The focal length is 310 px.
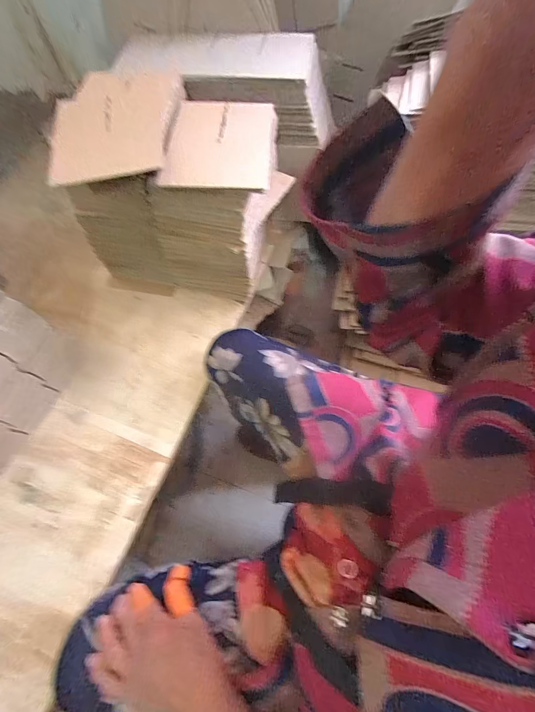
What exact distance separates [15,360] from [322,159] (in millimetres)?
491

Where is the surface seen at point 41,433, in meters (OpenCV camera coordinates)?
(-0.367, 0.126, 0.498)

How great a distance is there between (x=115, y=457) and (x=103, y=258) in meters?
0.367

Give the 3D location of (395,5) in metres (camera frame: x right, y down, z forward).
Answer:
(0.235, -0.644, 0.562)

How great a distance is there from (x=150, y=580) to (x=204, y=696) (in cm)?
15.6

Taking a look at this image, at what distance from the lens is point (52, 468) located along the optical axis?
475 mm

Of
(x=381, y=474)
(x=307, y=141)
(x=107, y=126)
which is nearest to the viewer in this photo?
(x=381, y=474)

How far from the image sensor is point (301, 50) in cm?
58.2

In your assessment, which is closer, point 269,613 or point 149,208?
point 269,613

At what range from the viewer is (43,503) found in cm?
45.1

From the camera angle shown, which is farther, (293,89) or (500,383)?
(293,89)

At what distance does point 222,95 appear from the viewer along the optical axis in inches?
20.54

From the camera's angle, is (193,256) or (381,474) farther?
(193,256)

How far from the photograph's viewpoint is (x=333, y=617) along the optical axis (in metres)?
0.247

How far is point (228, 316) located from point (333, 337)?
44.0cm

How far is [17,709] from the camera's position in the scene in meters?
0.349

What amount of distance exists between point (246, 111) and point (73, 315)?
477 millimetres

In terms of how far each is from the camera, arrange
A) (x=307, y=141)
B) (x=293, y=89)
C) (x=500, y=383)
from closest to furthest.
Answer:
(x=500, y=383) → (x=293, y=89) → (x=307, y=141)

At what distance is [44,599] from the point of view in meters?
0.401

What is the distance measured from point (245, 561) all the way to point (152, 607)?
0.119 m

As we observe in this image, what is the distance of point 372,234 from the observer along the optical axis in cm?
16.9

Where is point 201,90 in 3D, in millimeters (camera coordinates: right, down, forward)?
(-112, -448, 517)

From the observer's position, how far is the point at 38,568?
0.415 metres
